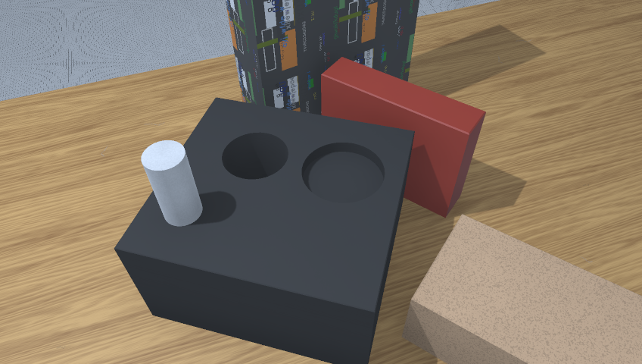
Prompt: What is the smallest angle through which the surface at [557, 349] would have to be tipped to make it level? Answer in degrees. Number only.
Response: 0

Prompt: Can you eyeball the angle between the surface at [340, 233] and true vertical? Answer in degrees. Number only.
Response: 90

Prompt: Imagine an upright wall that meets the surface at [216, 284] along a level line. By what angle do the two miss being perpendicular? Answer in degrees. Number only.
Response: 90

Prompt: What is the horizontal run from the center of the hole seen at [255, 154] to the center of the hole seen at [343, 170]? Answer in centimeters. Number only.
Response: 5.6

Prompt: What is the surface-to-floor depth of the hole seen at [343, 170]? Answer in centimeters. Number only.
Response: 0.8

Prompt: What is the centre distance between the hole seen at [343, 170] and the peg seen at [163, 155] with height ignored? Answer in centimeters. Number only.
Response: 9.5

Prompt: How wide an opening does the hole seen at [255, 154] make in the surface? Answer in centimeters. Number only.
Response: 4.1

